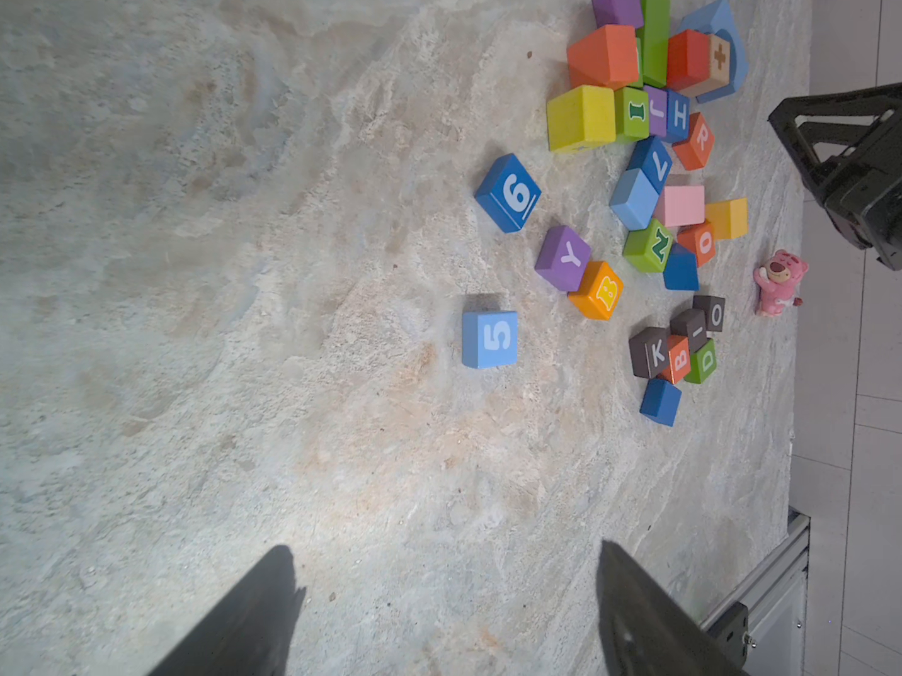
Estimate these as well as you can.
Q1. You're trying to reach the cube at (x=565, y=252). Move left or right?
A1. right

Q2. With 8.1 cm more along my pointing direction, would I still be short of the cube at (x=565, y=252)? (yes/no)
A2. yes

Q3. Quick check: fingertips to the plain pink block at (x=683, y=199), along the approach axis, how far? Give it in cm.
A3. 27.6

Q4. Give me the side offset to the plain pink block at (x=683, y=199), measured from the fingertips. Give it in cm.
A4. 18.5 to the right

